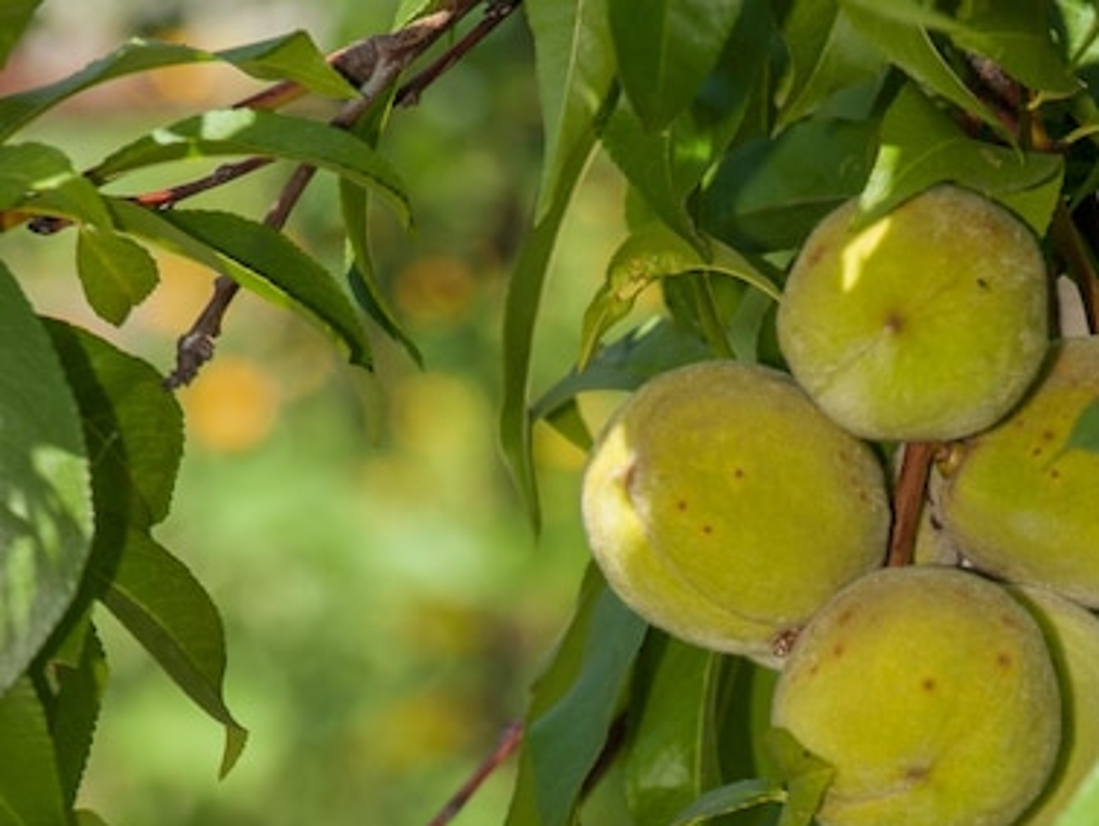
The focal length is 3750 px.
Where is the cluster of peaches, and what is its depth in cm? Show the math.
Position in the image: (992, 533)
Edge pixels: (783, 295), (1080, 778)
Apparent size = √((1080 - 783)² + (778 - 295)²) = 567 px
True size ≈ 12.2 cm
Distance from the camera = focal length · true size / apparent size = 3750 · 12.2 / 567 = 80.7 cm
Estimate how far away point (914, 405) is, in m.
0.80
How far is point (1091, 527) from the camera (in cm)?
80.1
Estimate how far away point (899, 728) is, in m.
0.78
